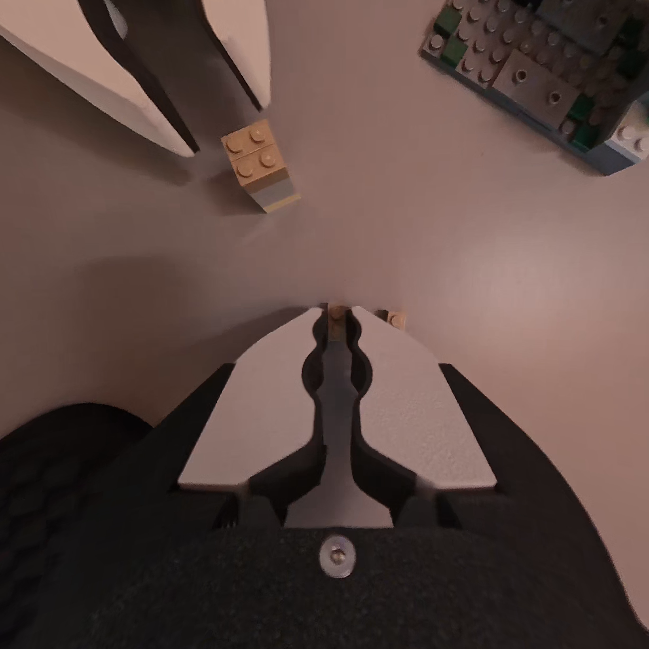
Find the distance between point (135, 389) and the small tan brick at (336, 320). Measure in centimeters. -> ~10.4 cm
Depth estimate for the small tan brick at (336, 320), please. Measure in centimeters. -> Close to 14.6 cm.
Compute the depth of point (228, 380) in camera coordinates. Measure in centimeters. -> Around 9.0 cm.
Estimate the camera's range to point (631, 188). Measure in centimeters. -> It's 13.6 cm away.
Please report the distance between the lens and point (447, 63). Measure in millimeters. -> The depth is 131 mm.
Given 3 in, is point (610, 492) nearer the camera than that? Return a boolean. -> False
